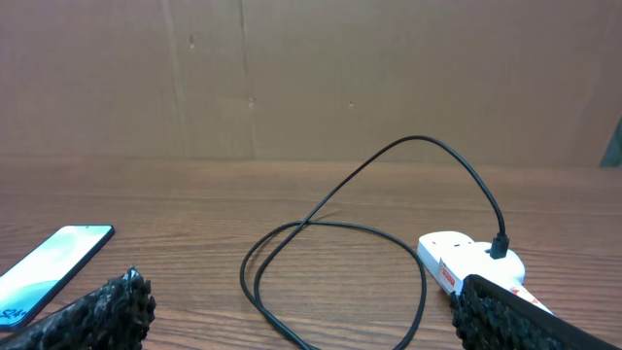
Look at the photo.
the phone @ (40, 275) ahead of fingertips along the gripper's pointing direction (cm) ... 19
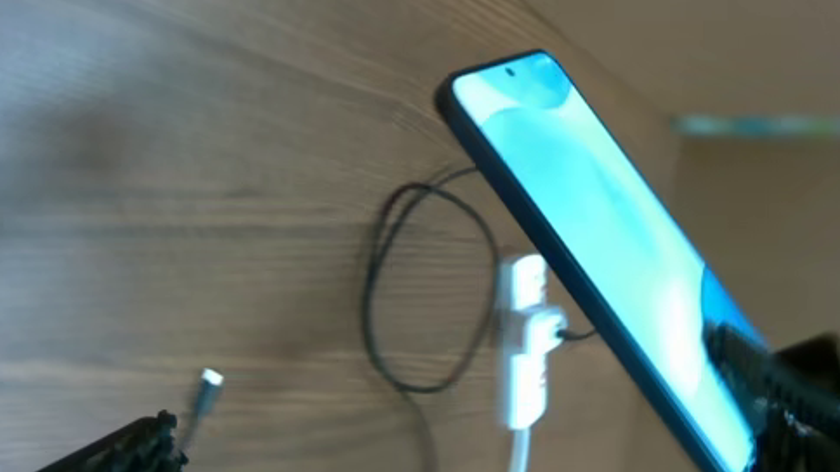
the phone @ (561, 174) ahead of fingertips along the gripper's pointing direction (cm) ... 9
